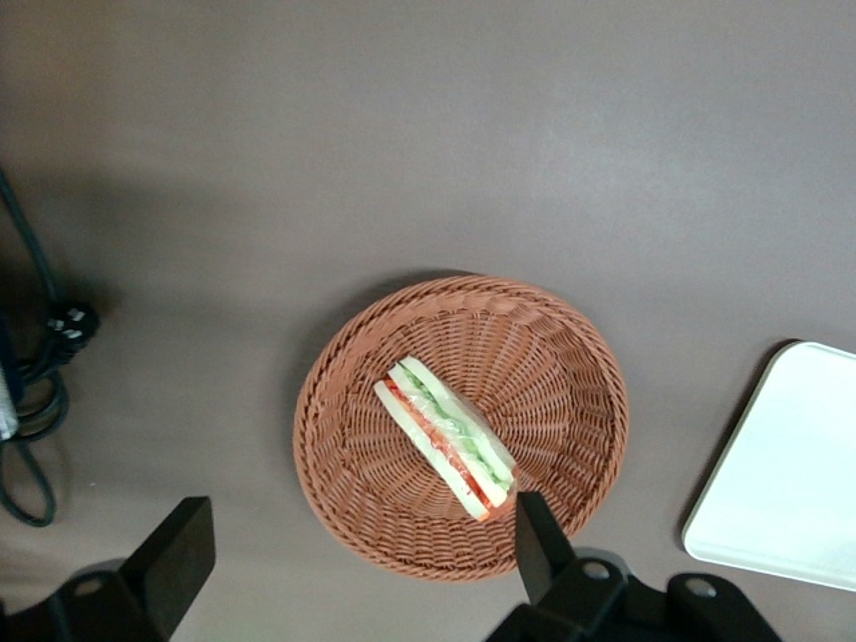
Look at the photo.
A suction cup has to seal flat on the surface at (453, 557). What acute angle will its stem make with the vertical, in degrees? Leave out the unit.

56

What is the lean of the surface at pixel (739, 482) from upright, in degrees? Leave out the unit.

89

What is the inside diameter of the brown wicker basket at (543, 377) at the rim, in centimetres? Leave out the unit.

27

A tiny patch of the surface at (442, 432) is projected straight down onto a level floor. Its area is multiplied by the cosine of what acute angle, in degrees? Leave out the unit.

52

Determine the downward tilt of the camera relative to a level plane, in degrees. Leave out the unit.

73

